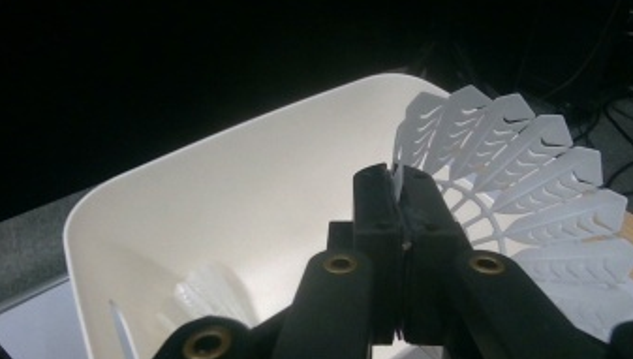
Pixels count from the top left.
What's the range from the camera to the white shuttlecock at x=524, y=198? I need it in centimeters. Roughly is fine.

15 cm.

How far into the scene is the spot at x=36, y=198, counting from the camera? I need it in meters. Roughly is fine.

1.18 m.

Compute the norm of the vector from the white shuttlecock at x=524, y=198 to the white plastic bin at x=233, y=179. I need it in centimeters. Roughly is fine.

21 cm.

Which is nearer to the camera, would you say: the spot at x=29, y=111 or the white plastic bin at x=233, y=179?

The white plastic bin at x=233, y=179.

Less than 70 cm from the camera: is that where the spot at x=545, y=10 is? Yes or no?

No.

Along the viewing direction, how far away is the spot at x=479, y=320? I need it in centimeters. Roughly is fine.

6 cm.

